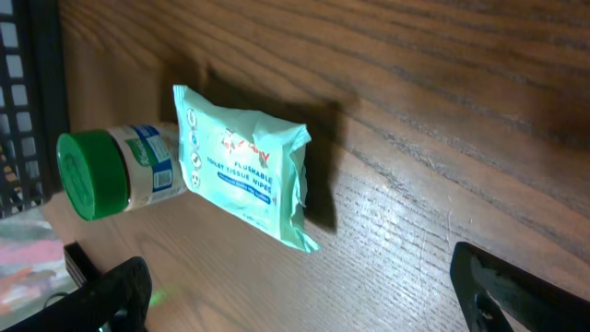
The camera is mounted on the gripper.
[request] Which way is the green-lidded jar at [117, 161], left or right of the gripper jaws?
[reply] To bring the tool in line with the green-lidded jar at [117, 161], nudge it left.
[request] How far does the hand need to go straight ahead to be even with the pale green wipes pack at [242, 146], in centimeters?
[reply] Counting only the direction the gripper points, the pale green wipes pack at [242, 146] is ahead of the jaw tips by 9.2 cm.
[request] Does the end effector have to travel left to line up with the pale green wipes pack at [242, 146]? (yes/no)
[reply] Yes
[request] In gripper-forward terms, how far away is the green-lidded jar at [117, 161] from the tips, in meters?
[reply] The gripper's remaining advance to be level with the green-lidded jar at [117, 161] is 0.115 m.
